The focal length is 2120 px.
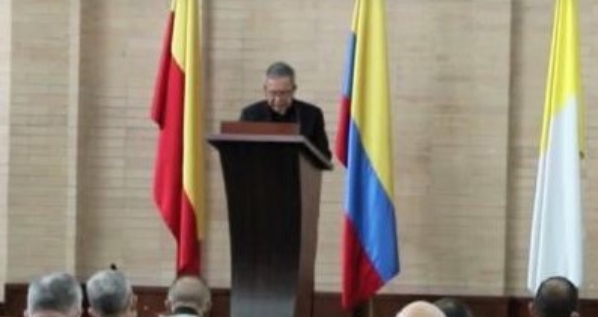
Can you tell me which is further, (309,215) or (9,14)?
(9,14)

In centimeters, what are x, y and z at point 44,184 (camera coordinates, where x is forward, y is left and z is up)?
(1536, 183, -19)

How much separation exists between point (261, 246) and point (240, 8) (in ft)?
10.3

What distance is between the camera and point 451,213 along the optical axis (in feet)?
49.2

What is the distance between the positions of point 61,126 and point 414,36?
2621 mm

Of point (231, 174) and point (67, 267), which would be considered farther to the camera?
point (67, 267)

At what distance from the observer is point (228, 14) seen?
15263mm

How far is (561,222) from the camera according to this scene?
14.0 metres

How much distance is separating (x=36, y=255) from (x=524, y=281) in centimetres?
351

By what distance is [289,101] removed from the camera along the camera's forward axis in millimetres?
13293

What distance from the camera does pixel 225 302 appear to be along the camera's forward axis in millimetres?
15033

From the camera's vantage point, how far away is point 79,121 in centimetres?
1532

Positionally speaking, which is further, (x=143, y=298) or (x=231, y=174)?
(x=143, y=298)

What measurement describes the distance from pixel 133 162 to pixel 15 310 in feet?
4.46

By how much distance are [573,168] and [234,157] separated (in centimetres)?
267

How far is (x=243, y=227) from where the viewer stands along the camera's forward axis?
12510mm

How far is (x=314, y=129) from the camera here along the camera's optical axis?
13.4m

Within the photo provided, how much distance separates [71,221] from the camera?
50.4ft

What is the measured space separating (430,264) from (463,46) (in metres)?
1.57

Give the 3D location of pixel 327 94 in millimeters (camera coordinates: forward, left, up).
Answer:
(15104, -204, 456)

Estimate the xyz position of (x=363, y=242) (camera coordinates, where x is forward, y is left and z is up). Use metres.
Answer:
(14.01, -0.43, -0.55)
